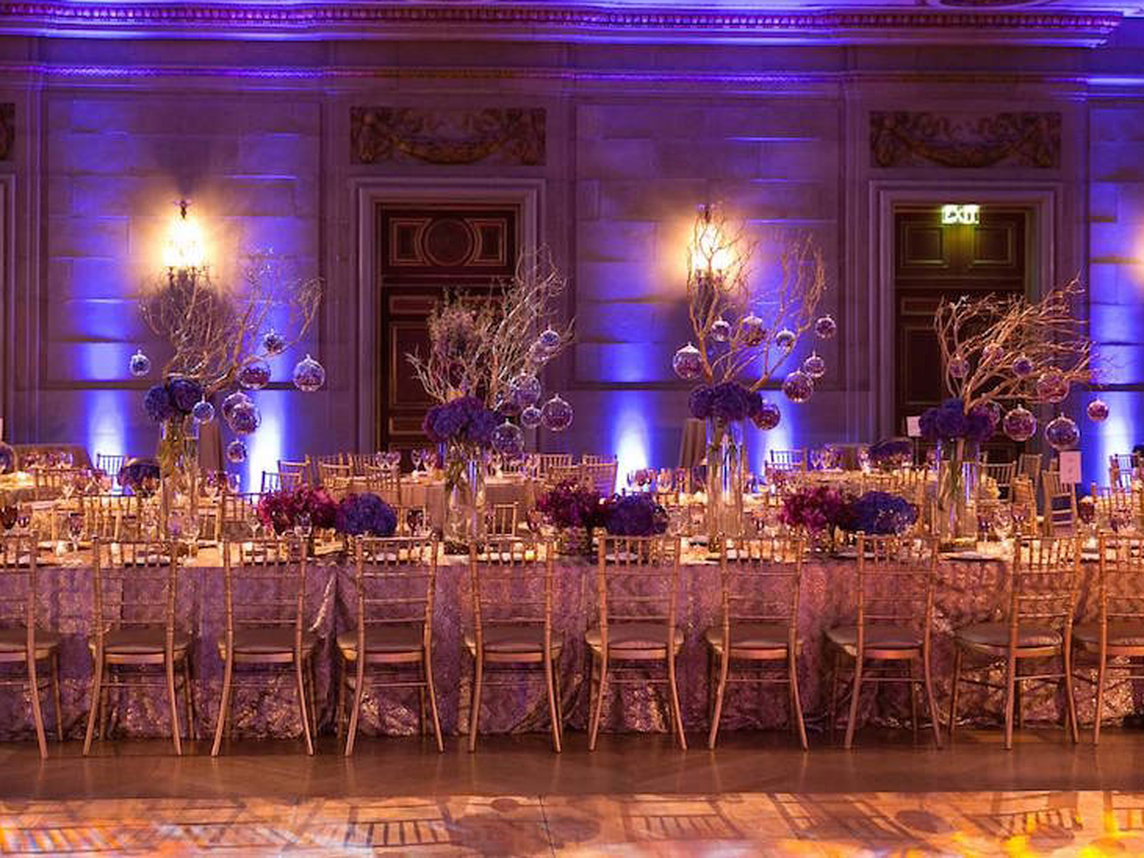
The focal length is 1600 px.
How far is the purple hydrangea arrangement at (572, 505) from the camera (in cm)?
665.2
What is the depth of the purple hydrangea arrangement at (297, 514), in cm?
646.5
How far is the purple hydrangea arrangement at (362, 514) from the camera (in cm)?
632.0
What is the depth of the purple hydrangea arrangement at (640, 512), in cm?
646.9
